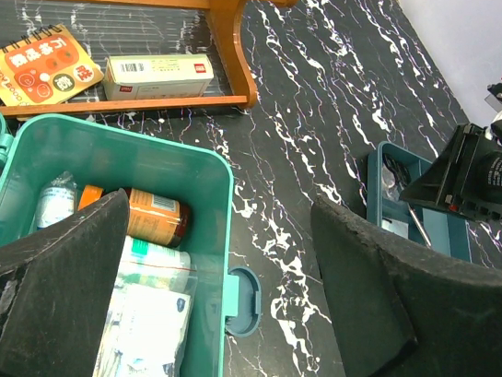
if the hand moves 10 cm straight ahead, does it still fall short of the white carton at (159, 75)
True or false? True.
What's the lateral misalignment of the orange notebook relative to the jaws in centimeters? Number only. Positive means right. -19.5
Advance the TCP 20 cm along its approach direction: would it remain short of the orange notebook? True or false? True.
Please find the distance between the orange-brown bottle and the gripper's fingertips. Use centimeters. Number only. 18.6
Which way should the end effector shift to line up with the white carton, left or right? left
